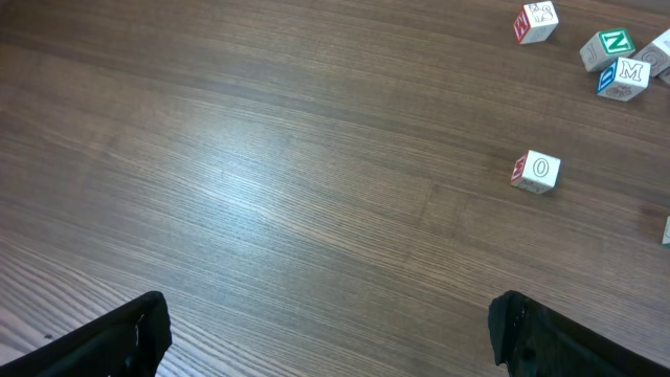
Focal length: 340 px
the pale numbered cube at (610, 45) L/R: Right.
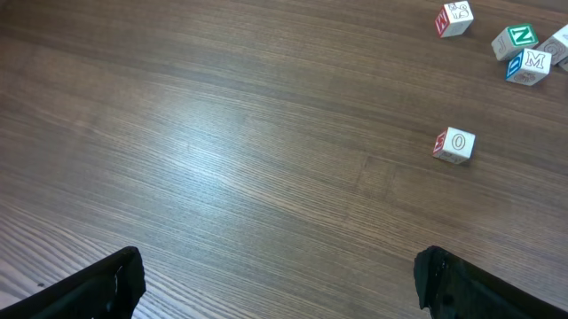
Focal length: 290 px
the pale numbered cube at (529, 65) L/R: Right.
